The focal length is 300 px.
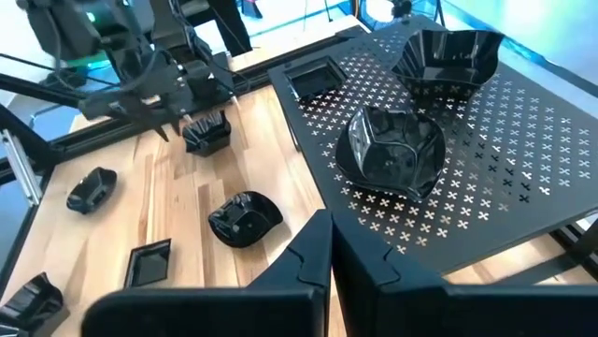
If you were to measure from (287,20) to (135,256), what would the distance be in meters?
2.799

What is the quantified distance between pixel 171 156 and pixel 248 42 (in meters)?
0.630

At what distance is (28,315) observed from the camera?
39.5 cm

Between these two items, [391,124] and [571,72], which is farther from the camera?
[571,72]

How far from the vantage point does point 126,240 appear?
47.0 centimetres

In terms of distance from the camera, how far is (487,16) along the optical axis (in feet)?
7.196

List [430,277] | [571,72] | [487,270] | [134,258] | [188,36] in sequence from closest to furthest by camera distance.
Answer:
[430,277]
[487,270]
[134,258]
[188,36]
[571,72]

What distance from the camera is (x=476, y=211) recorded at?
0.709ft

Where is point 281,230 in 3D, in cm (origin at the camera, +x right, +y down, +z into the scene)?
(-3.2, 8.5, 42.1)

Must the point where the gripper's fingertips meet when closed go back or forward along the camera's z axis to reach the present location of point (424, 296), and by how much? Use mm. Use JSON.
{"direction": "back", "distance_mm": 69}

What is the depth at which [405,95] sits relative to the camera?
313mm

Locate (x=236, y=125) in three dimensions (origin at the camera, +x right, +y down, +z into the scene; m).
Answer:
(-0.133, -0.084, 0.594)

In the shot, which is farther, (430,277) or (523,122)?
(523,122)

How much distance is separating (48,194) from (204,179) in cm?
33.9

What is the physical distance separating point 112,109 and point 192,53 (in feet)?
0.642

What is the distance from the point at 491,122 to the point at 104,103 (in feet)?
1.501

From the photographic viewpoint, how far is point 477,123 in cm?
26.8

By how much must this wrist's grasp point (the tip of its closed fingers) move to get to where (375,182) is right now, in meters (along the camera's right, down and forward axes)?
(0.044, -0.008, 0.128)

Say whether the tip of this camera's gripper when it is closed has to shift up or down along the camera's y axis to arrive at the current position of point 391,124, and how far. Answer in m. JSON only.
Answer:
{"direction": "up", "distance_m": 0.057}

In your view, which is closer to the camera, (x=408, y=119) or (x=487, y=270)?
(x=408, y=119)

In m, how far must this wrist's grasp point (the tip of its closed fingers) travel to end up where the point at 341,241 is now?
0.027

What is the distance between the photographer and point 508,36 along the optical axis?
198.4cm

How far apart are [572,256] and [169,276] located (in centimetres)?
47.9

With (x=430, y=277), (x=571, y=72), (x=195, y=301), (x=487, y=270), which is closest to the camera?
(x=195, y=301)

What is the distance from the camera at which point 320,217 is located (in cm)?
9.6

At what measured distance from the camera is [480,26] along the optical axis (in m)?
2.134

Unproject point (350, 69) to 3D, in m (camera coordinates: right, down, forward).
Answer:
(0.055, -0.119, 0.363)
